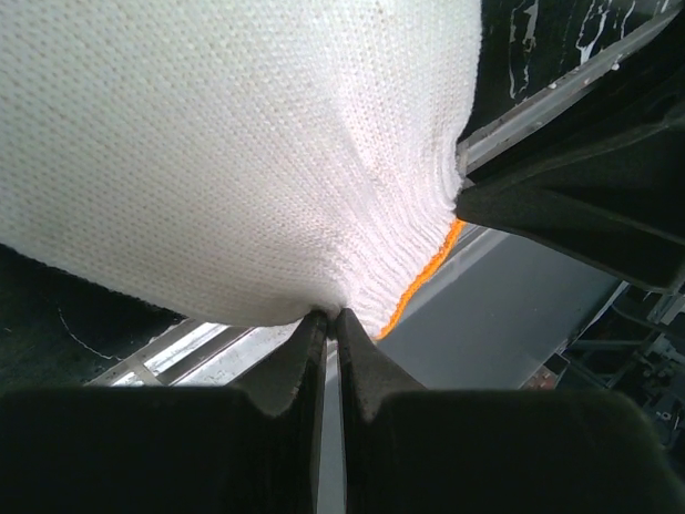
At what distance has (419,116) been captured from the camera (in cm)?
14.0

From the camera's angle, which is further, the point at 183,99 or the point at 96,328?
the point at 96,328

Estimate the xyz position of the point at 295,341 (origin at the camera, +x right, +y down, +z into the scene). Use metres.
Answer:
(-0.012, 0.021, 0.106)

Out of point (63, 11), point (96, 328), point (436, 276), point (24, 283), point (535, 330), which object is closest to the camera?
point (63, 11)

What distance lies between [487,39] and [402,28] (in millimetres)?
65

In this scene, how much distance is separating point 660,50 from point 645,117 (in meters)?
0.027

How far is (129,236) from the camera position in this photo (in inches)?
4.05

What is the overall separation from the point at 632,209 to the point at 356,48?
10.3 cm

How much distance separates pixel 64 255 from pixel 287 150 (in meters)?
0.060

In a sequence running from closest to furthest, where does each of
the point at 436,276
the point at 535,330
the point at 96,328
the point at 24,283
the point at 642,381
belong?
the point at 24,283 < the point at 96,328 < the point at 436,276 < the point at 535,330 < the point at 642,381

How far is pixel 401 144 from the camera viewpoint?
14.1 centimetres

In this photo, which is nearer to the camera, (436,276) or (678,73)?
(678,73)

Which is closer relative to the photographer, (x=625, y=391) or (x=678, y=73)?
(x=678, y=73)

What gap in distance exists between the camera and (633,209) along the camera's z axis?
0.143 metres

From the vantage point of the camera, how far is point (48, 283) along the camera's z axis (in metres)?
0.106

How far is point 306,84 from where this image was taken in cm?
11.2

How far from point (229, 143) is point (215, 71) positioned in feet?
0.056

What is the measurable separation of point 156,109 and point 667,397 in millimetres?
4082

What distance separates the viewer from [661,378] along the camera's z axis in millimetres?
3219

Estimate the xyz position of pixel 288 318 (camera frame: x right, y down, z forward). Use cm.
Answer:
(-1.8, 2.0, 14.2)

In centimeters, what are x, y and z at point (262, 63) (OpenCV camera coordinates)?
(-1.9, -4.6, 10.3)

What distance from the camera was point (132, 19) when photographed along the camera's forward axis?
0.278 feet

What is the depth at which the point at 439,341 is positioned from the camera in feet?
1.018
